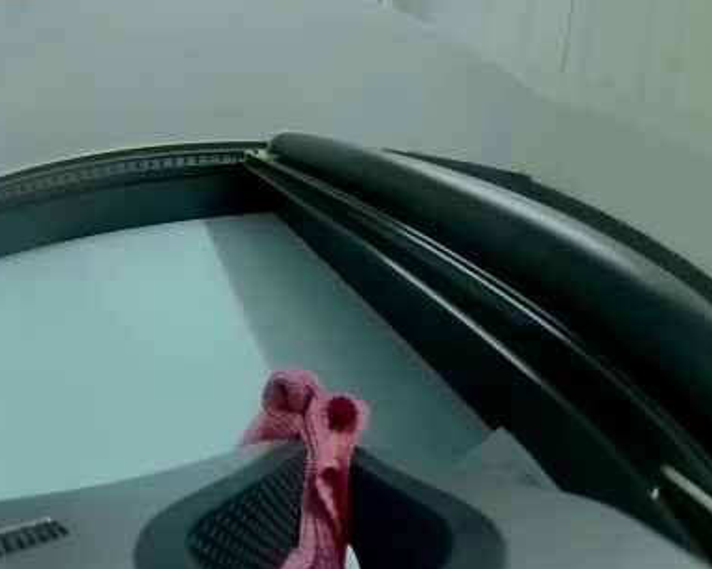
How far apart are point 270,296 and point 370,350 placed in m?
0.093

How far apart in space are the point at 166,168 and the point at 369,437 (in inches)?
14.15

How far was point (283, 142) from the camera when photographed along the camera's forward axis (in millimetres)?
337

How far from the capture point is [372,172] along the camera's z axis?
0.209m

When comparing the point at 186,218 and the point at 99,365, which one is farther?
the point at 186,218

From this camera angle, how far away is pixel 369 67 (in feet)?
1.495

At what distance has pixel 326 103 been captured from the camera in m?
0.449

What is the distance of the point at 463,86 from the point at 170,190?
67.0 cm

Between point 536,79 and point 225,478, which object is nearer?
point 225,478

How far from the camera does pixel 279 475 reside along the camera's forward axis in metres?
0.077

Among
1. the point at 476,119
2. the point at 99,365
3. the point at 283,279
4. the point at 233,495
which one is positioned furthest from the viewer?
the point at 476,119

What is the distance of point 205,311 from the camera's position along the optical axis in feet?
0.620

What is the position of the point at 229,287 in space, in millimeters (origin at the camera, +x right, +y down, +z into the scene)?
(-105, 1, 220)

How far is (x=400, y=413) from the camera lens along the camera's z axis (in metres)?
0.145

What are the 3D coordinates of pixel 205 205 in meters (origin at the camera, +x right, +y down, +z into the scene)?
(-0.197, -0.108, 0.337)

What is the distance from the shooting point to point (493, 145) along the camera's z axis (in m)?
0.747

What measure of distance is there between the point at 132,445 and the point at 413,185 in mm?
218

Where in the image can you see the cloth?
[305, 558]
